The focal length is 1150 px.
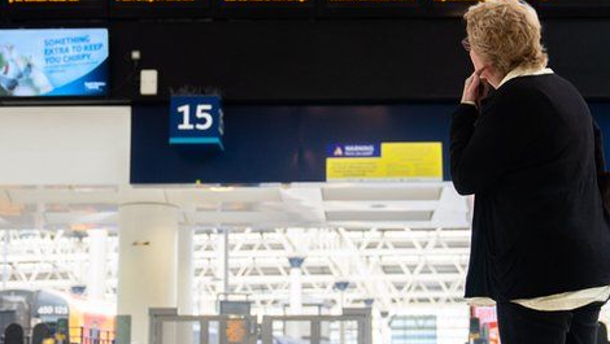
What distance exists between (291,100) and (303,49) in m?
0.41

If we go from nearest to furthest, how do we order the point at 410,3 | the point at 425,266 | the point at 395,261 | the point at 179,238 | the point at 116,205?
1. the point at 410,3
2. the point at 116,205
3. the point at 179,238
4. the point at 395,261
5. the point at 425,266

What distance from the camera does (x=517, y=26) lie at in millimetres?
2969

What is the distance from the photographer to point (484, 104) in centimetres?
298

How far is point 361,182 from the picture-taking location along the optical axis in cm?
903

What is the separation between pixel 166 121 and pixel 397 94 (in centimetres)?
183

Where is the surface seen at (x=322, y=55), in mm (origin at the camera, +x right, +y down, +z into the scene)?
(136, -904, 8842)

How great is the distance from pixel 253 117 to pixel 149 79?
851mm

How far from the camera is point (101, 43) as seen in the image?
8.86 meters

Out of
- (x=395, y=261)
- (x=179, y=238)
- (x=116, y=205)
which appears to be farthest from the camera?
(x=395, y=261)

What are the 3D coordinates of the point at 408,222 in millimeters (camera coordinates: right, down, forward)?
(1127, 552, 12480)

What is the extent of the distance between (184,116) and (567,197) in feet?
20.3

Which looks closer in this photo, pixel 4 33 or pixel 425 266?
pixel 4 33

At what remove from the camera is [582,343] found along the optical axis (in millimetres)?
2826

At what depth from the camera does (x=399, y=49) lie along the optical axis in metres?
8.81

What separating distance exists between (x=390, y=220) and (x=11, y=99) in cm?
469

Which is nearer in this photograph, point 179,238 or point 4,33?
point 4,33

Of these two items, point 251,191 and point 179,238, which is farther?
point 179,238

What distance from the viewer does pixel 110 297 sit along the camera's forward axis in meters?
36.1

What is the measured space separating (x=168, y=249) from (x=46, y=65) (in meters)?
3.56

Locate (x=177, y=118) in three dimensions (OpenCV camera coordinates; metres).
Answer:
(-0.97, -0.41, 8.78)

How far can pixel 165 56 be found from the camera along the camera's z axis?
8.89 m

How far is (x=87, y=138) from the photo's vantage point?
911cm
